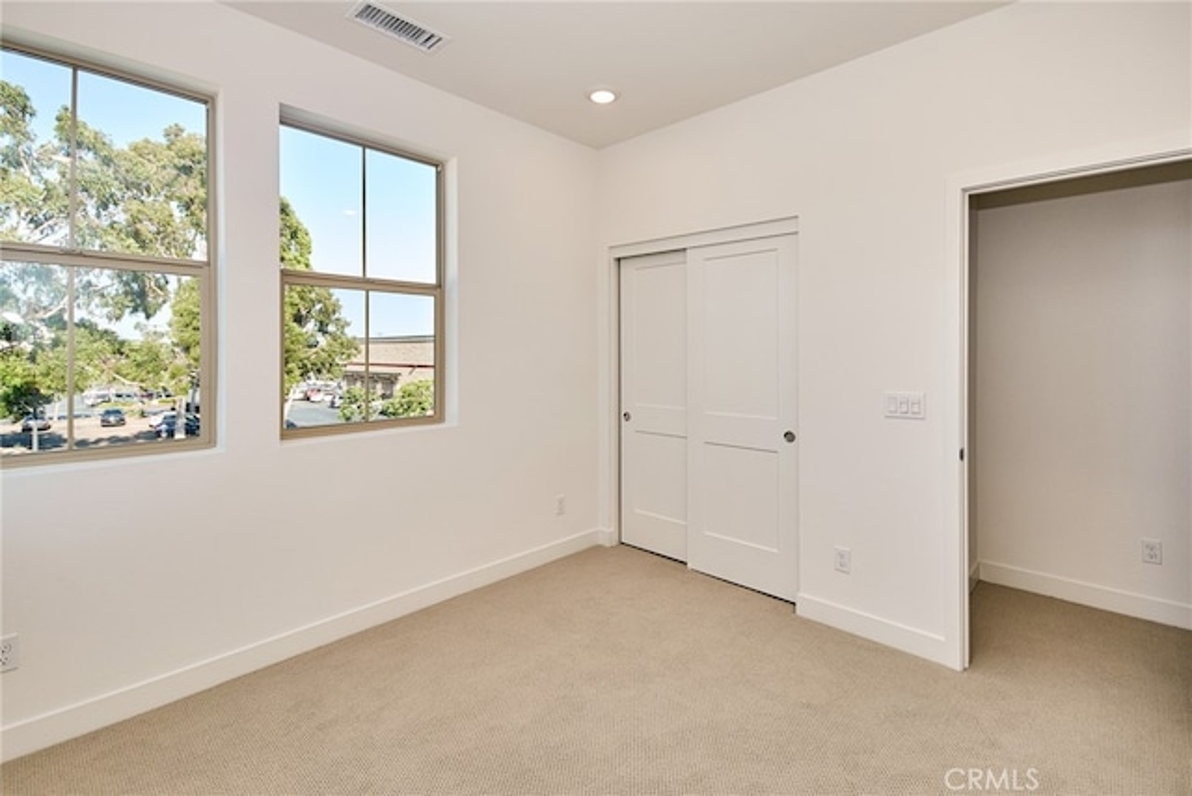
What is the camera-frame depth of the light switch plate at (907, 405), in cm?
273.4
